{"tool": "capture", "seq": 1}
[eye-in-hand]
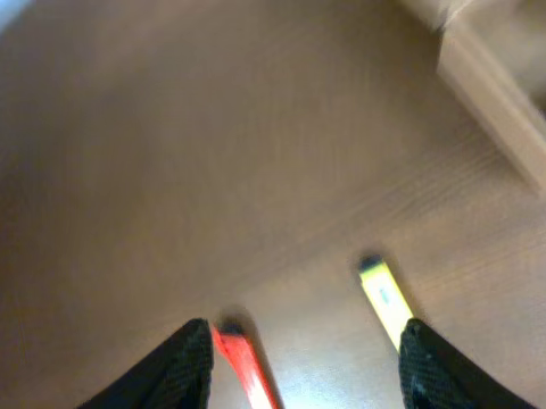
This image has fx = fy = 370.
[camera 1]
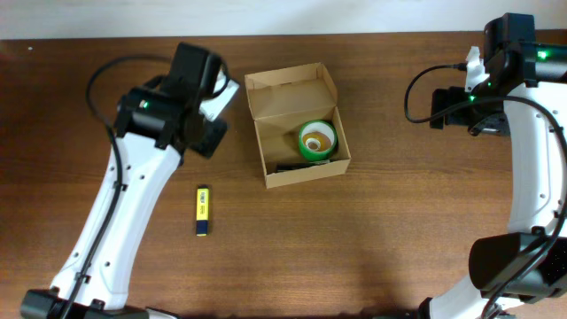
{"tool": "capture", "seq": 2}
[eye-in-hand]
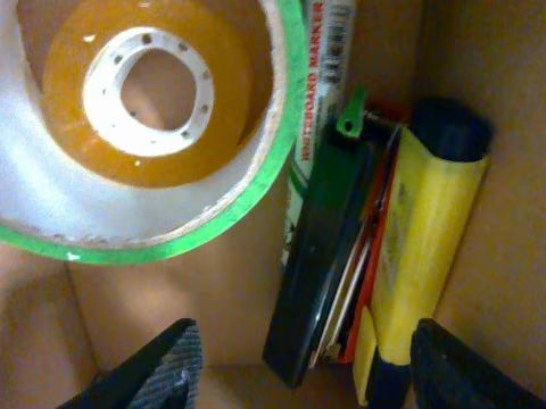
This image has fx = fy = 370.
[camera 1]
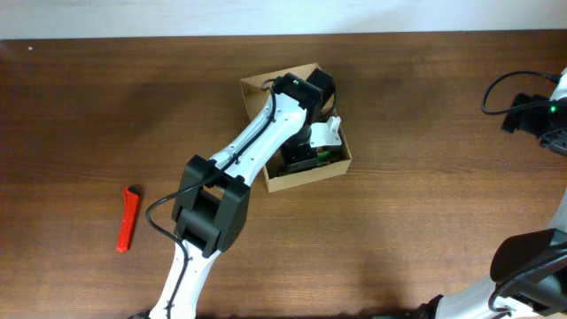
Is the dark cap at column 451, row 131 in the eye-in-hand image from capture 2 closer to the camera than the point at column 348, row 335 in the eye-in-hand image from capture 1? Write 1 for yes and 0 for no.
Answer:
1
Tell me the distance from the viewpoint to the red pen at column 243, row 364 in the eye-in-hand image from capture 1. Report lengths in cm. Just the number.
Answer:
38.0
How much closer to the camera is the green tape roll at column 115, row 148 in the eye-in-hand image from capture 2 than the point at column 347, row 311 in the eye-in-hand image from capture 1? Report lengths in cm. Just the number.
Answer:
22.9
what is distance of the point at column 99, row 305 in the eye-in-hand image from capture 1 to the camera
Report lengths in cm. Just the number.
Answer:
46.4
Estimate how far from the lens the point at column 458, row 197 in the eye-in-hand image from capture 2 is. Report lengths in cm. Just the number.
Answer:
8.2
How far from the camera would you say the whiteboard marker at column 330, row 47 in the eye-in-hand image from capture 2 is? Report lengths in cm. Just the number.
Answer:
10.3
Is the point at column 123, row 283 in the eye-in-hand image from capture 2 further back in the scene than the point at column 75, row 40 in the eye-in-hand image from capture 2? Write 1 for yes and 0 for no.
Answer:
1
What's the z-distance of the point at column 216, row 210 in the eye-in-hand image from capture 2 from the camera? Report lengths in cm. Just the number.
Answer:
8.7
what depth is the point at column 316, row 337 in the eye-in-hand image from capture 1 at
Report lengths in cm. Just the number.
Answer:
35.8
